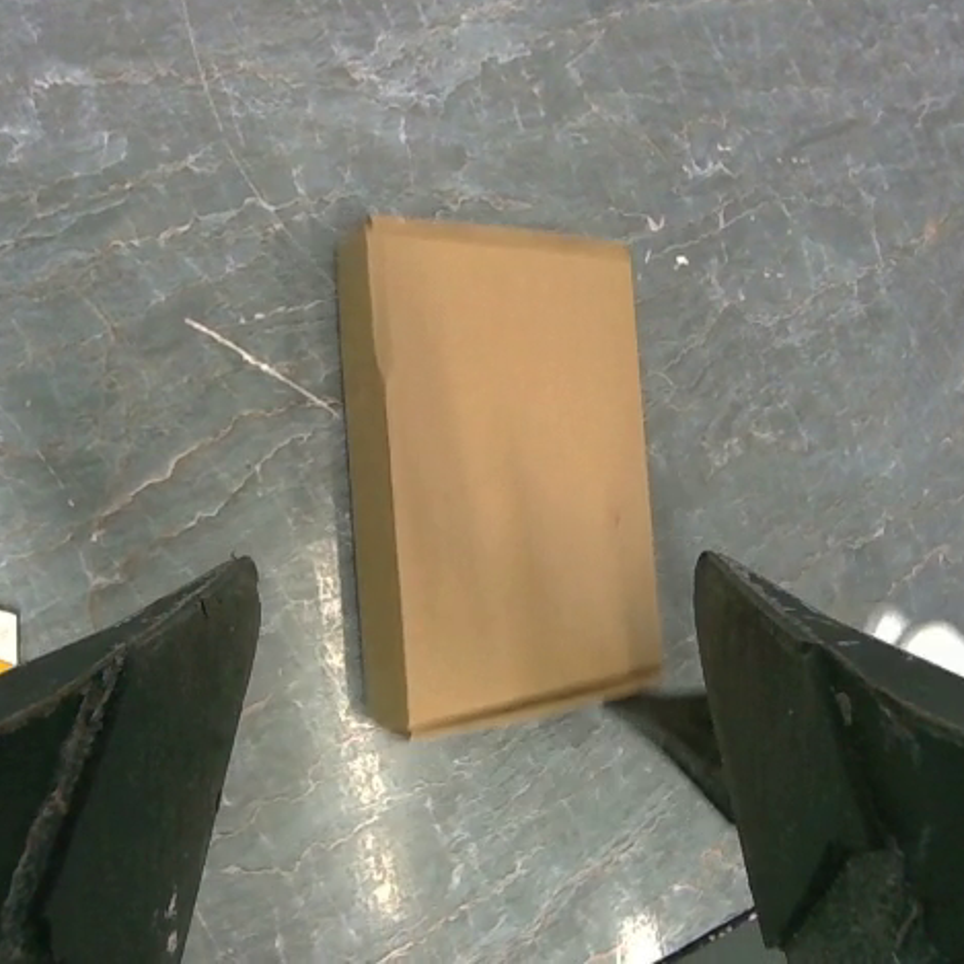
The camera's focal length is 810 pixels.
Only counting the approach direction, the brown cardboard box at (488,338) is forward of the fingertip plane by 7in.
